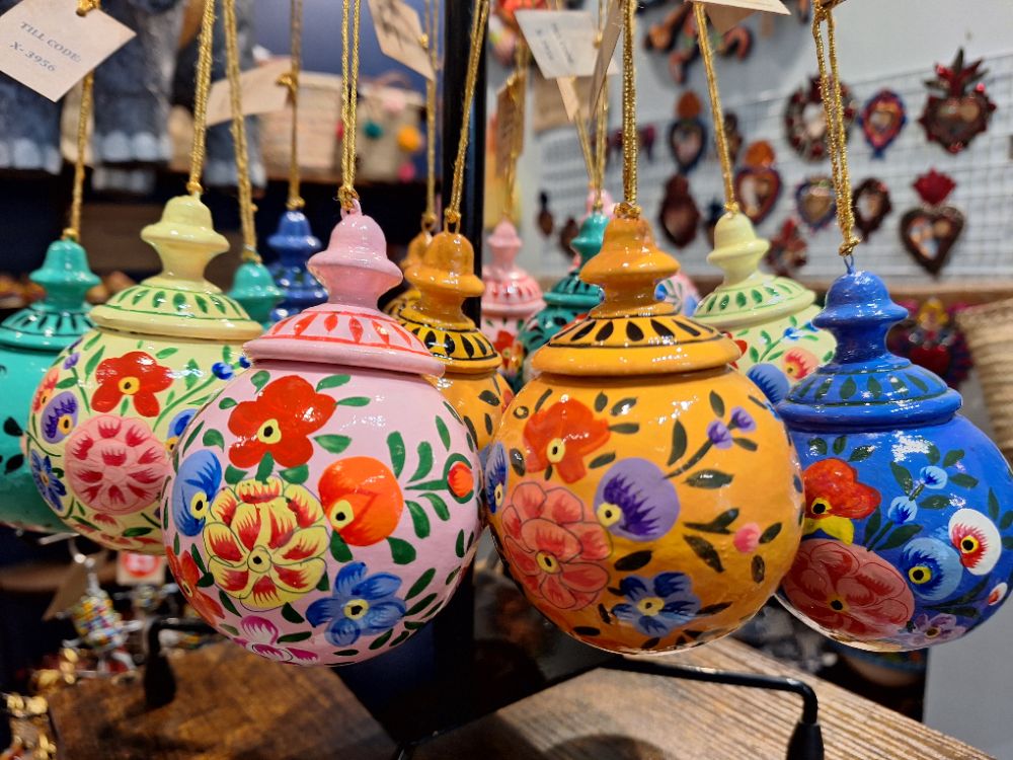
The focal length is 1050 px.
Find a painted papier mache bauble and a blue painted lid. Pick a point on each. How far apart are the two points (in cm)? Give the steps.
Painted papier mache bauble: at (324, 480), depth ≈ 22.5 cm
Blue painted lid: at (865, 369), depth ≈ 25.3 cm
Difference across the image ≈ 12.8 cm
Depth difference = 25.3 - 22.5 = 2.8 cm
Total distance = √(difference across the image² + depth difference²) = √(12.8² + 2.8²) = 13.1 cm
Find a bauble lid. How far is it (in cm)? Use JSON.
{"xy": [633, 317], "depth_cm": 24.1}
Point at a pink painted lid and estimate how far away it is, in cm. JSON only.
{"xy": [348, 310], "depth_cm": 24.7}
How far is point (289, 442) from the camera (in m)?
0.227
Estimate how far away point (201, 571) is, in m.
0.233
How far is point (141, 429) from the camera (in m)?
0.271
